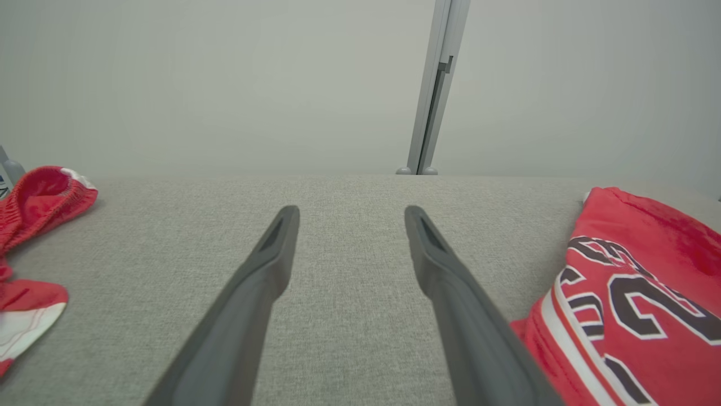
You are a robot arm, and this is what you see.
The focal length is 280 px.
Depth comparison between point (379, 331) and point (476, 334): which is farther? Point (379, 331).
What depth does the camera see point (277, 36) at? 527 mm.
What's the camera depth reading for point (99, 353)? 159 mm.
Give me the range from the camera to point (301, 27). 522 mm.
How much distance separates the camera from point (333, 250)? 243 mm.
